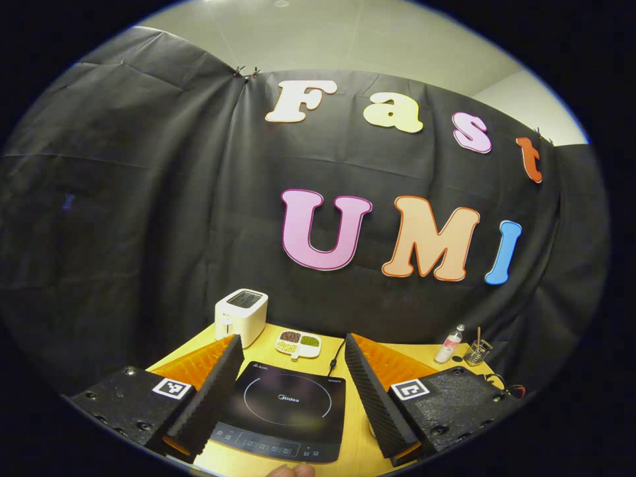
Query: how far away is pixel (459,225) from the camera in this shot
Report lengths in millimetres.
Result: Pixel (459,225) appears at a camera distance of 640 millimetres.
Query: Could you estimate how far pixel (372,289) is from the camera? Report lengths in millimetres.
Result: The depth at pixel (372,289) is 720 millimetres.
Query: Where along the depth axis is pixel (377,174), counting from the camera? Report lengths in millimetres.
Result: From the look of it, pixel (377,174) is 682 millimetres from the camera.
